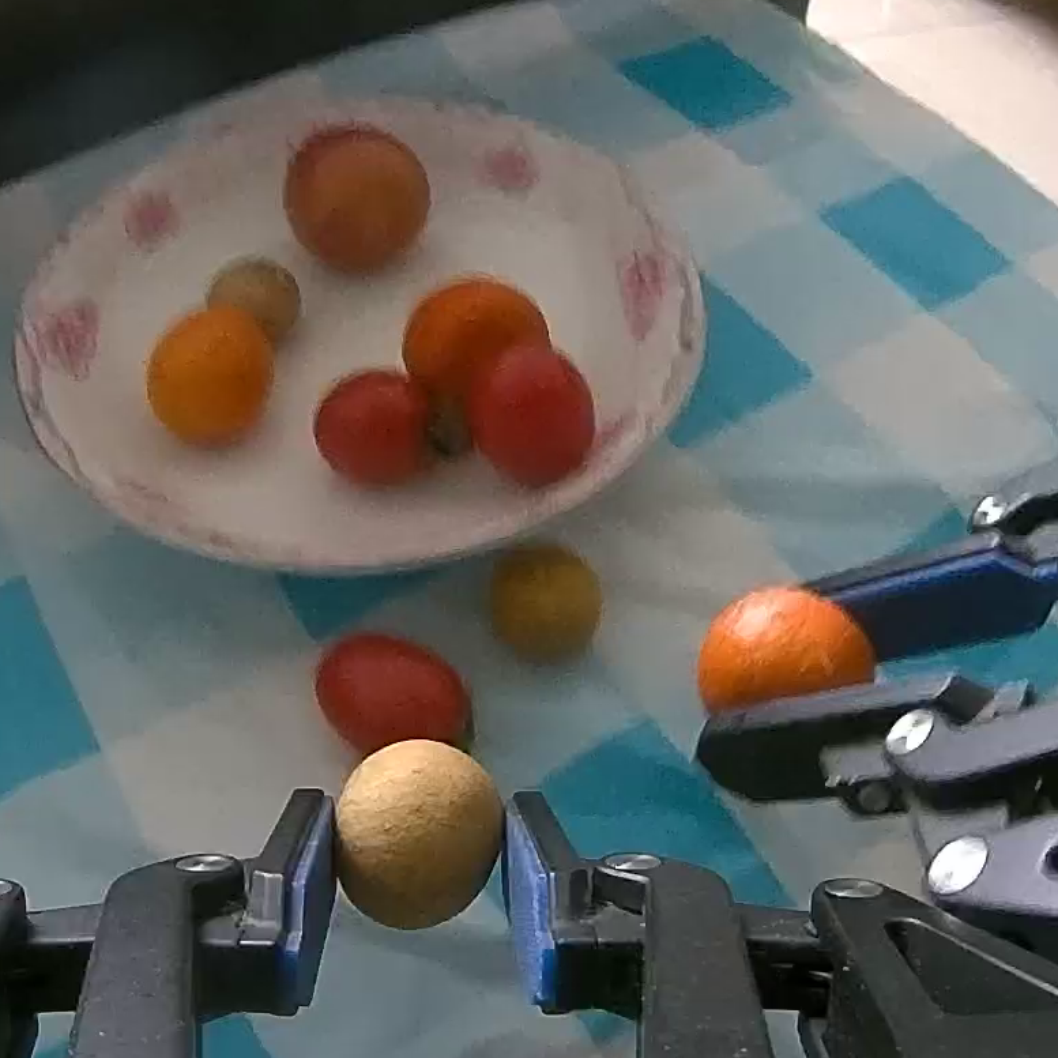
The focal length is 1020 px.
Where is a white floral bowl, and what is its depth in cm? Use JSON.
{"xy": [603, 237], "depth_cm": 28.2}
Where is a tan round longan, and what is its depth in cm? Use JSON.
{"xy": [420, 831], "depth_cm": 14.4}
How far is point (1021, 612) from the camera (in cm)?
14.4
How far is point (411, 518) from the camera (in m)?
0.244
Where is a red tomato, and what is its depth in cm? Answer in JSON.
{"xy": [390, 686], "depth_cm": 20.6}
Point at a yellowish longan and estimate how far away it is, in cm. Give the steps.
Pixel: (545, 598)
Endpoints: (544, 543), (544, 663)
Size in the image = 663 - 543 = 120 px
Real size ~ 2.7 cm
Depth = focal length * real size / size in the image = 1020 * 2.7 / 120 = 22.9 cm
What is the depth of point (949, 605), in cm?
15.4
